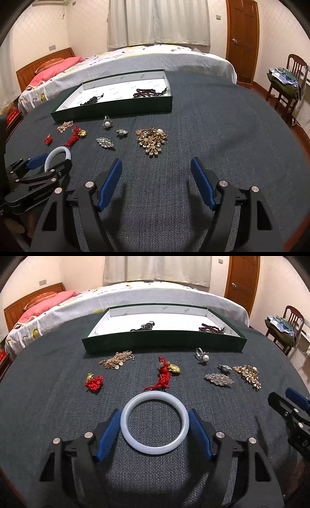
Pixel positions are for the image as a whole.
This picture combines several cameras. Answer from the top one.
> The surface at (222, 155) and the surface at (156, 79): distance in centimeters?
32.6 cm.
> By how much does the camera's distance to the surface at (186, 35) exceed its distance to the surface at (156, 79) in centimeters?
97.1 cm.
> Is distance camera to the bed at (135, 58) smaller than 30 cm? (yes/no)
No.
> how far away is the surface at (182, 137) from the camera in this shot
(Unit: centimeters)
18.6 cm.
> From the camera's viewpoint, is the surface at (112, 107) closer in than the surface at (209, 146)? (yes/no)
No.
